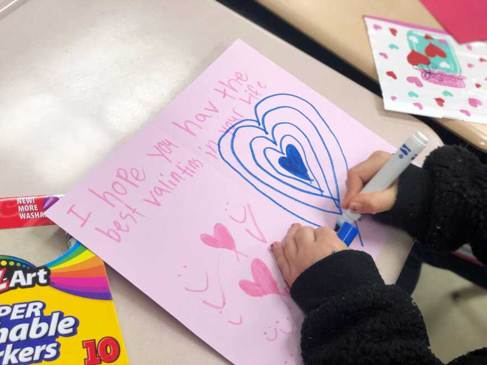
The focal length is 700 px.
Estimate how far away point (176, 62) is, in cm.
72.7
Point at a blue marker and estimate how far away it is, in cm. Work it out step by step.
Pixel: (382, 182)
Endpoints: (338, 235), (422, 134)
Apparent size = √((422 - 338)² + (235 - 134)²) = 131 px
Real size ≈ 12.3 cm
Depth = focal length · real size / apparent size = 700 · 12.3 / 131 = 65.7 cm
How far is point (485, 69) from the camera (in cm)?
82.2
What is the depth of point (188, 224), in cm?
61.7
